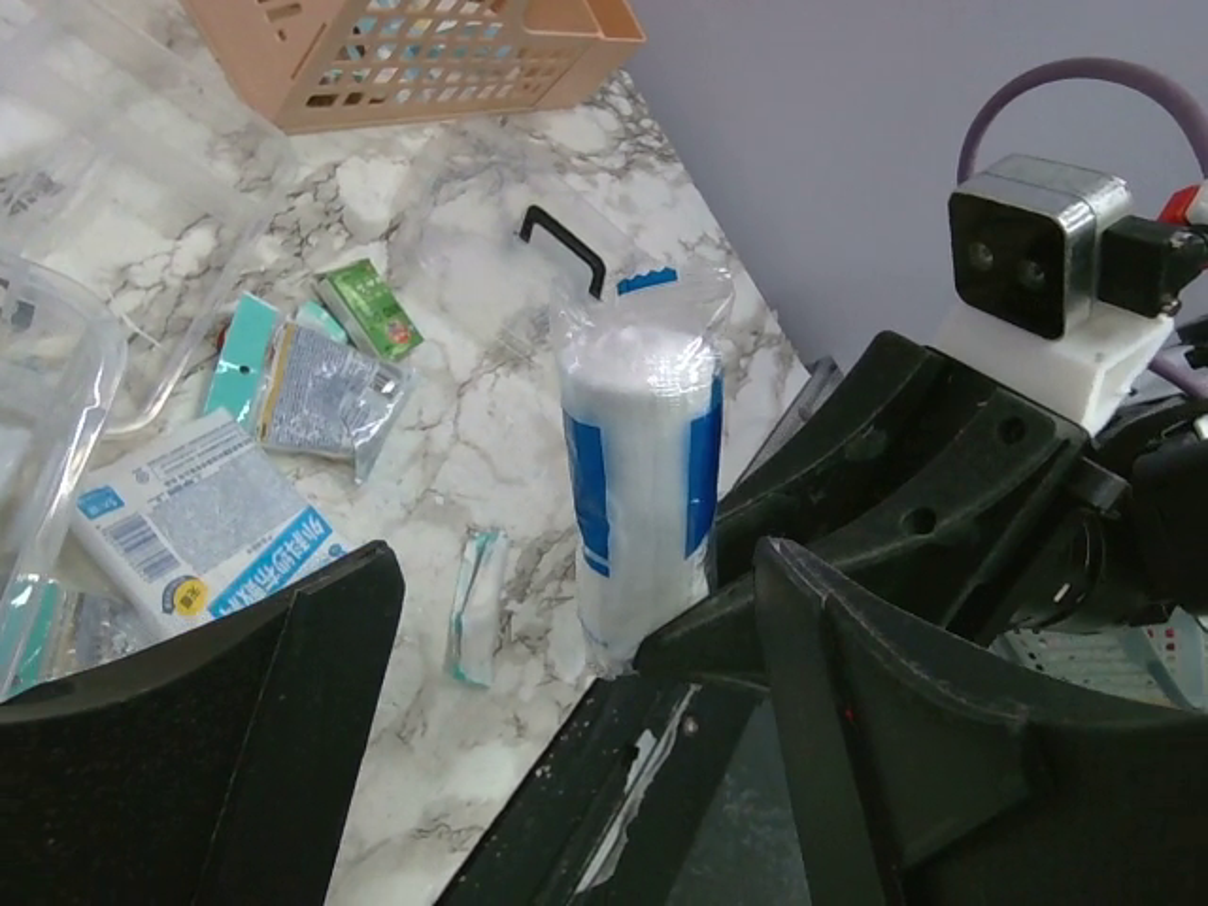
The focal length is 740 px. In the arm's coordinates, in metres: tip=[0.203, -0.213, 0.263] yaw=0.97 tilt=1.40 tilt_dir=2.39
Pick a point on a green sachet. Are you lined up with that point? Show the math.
Green sachet: pixel (369, 308)
Where the gripper would land if it went straight down: (195, 704)
Offset right in the image ~ 0.034 m
Offset up in the image ~ 0.214 m
Image right, in the arm's axes = (cos(yaw), sin(yaw)) = (cos(0.97), sin(0.97)) = (0.565, 0.825)
Image up, in the arm's axes = (-sin(yaw), cos(yaw)) = (-0.825, 0.565)
Move = offset right * image right + offset up * image up = 0.034 * (0.565, 0.825) + 0.214 * (-0.825, 0.565) = (-0.157, 0.149) m
Goal = tip + move = (0.203, -0.213) + (-0.157, 0.149) = (0.046, -0.064) m
Length of the move = sqrt((-0.157)**2 + 0.149**2) = 0.216 m
Lined up (within 0.02 m)? 0.216 >= 0.02, so no
